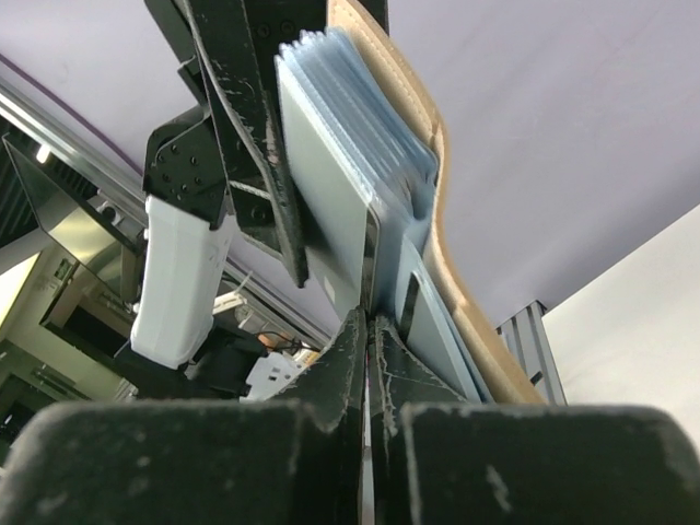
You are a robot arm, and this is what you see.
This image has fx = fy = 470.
Q1. Distance, the point at <34, 365> to the point at <423, 35>? In centimeters, please. Use a full sentence.
A1. The vector from the point at <34, 365> to the point at <423, 35> has a length of 515.7 cm.

Q2. depth check: the point at <338, 322> vs the point at <650, 259>, which is farther
Use a full sentence.
A2. Depth comparison of the point at <338, 322> and the point at <650, 259>: the farther is the point at <338, 322>.

Q3. If I drew a straight line from the point at <23, 324> to the point at <338, 322>, how long would it be? In centimeters, please. Use a full sentence.
A3. The distance of the point at <23, 324> from the point at <338, 322> is about 483.1 cm.

Q4. Please determine how far apart the point at <68, 389> and the point at <96, 49> are. In centimeters, please. Use a full sentence.
A4. As the crow flies, the point at <68, 389> to the point at <96, 49> is 484.7 cm.

Q5. Tell me the distance from the camera to the point at <68, 389>. In centimeters, please. Use a full sentence.
A5. In camera coordinates, the point at <68, 389> has a depth of 461.5 cm.

